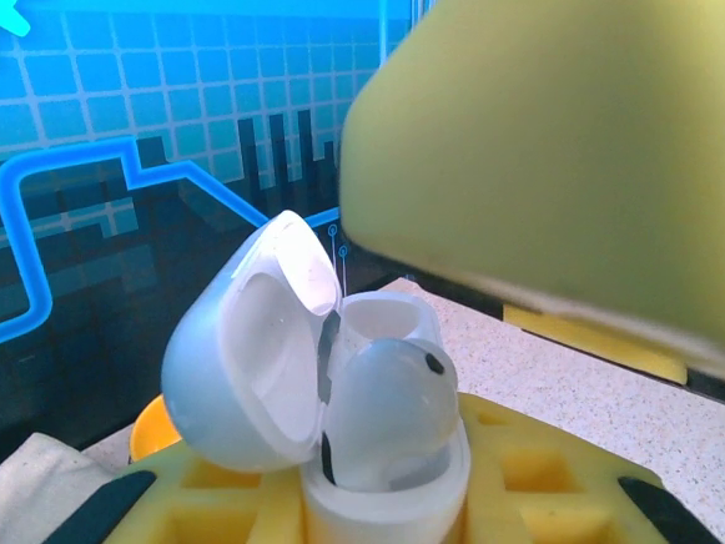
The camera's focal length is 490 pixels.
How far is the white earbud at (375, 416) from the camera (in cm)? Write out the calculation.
Physical size ≈ 1.8 cm
Edges: (326, 416), (458, 416)
Size in the image = 458 - 326 = 132 px
Depth = focal length × physical size / size in the image = 490 × 1.8 / 132 = 6.7 cm
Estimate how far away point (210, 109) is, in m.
0.51
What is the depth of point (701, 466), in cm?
45.8
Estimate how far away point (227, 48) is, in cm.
50.9
